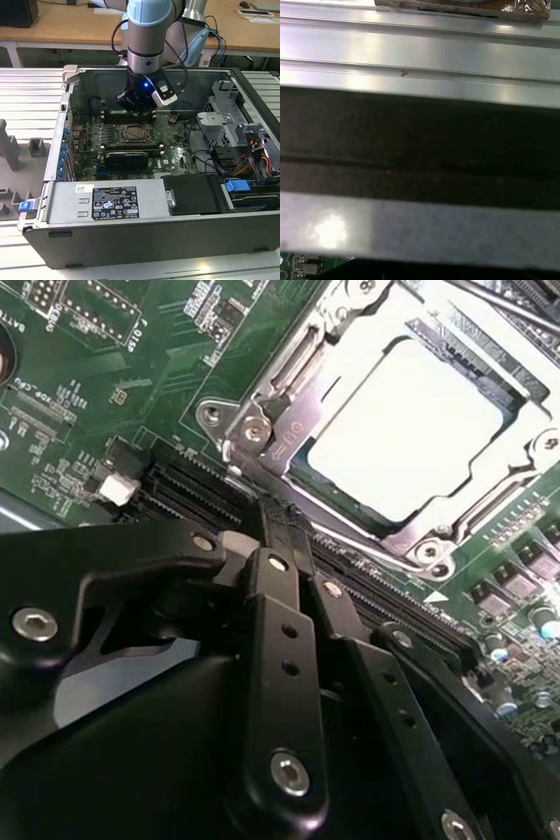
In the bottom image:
Input: Estimate how far from the lens the cpu cover at (323, 408) is. Measure in inches. Number only.
Output: 5.5
Input: Estimate how far from the lens the green board at (91, 332) is. Measure in inches. Number only.
Output: 5.2
Input: Estimate how far from the lens the point at (495, 419) is. Measure in inches. Number only.
Output: 5.5
Input: Estimate how far from the lens the point at (531, 648) is. Measure in inches. Number only.
Output: 7.8
Input: Estimate how far from the lens the point at (251, 558) is. Measure in inches. Number only.
Output: 4.7
Input: Estimate how far from the lens the point at (89, 659) is. Measure in inches. Number only.
Output: 3.6
Input: Tell me how far into the scene the point at (252, 360) sits, measured from the camera. Measure in inches. Number only.
Output: 5.4
Input: Judge whether the point at (234, 836) lies more than 3.8 inches away from the camera.
Output: Nope
